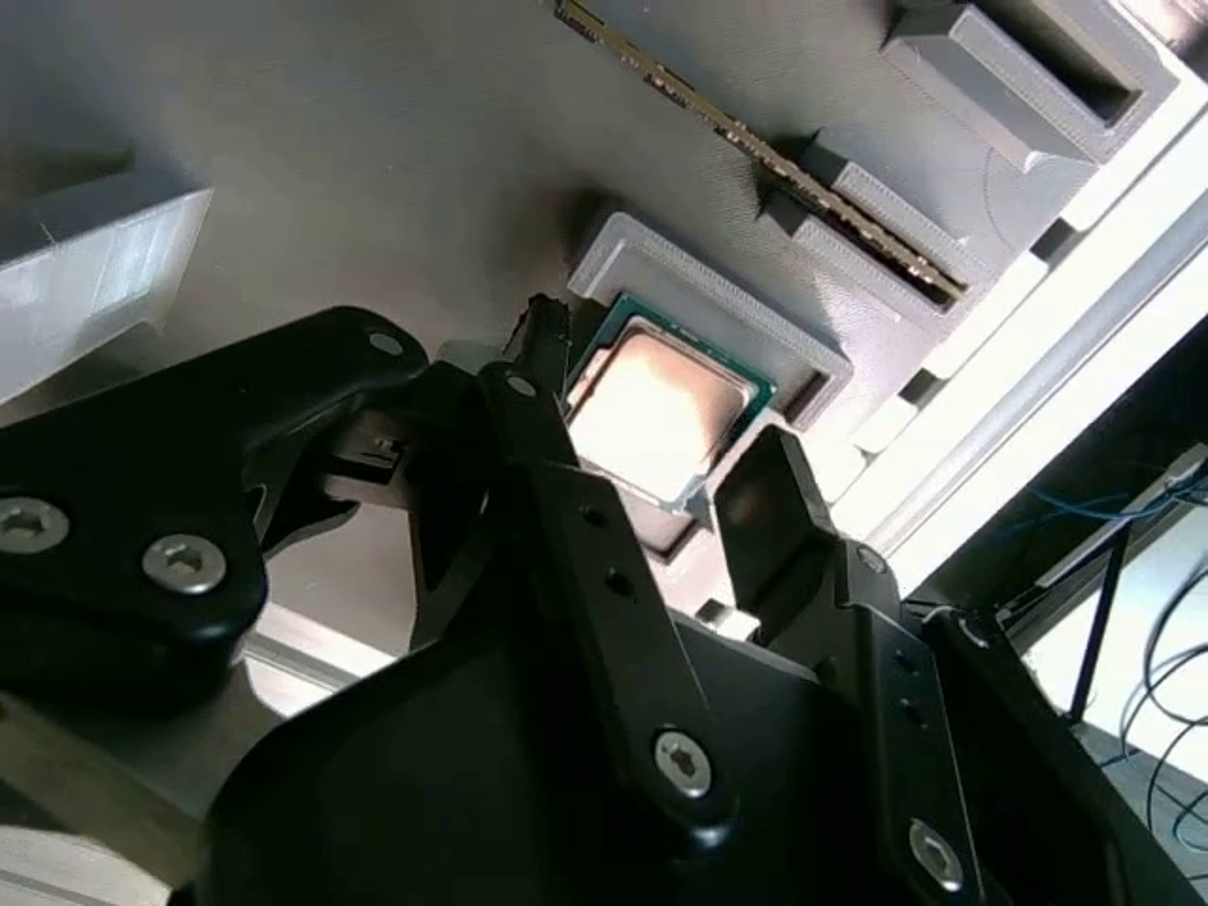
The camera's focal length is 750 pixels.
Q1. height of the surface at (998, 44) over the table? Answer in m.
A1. ~0.025 m.

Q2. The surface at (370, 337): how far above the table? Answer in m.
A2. ~0.047 m.

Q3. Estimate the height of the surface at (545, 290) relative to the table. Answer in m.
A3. ~0.000 m.

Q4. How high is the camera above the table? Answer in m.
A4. ~0.149 m.

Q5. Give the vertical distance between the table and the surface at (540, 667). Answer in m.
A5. ~0.094 m.

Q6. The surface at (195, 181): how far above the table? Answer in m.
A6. ~0.000 m.

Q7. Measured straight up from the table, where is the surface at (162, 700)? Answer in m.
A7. ~0.104 m.

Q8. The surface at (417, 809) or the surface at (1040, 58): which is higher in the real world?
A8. The surface at (417, 809).

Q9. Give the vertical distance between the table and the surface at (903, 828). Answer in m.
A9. ~0.106 m.

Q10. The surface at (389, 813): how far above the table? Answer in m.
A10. ~0.113 m.

